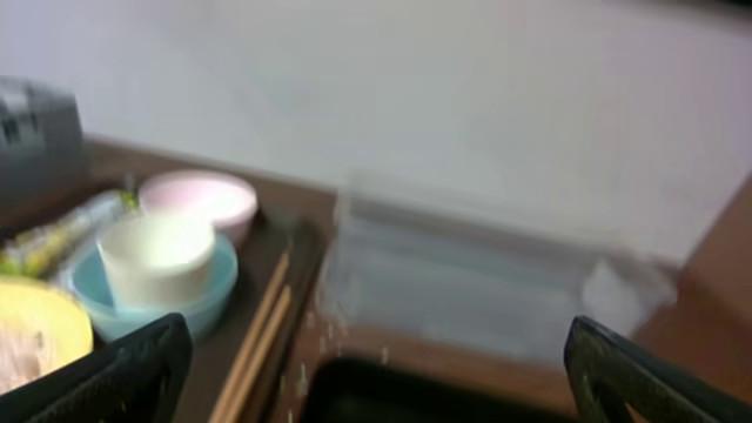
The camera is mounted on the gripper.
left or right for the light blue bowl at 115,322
left
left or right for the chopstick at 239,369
left
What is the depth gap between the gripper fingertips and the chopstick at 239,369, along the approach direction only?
140 millimeters
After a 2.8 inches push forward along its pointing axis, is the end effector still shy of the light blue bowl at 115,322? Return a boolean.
true
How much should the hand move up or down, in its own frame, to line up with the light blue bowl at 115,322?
114 millimeters down
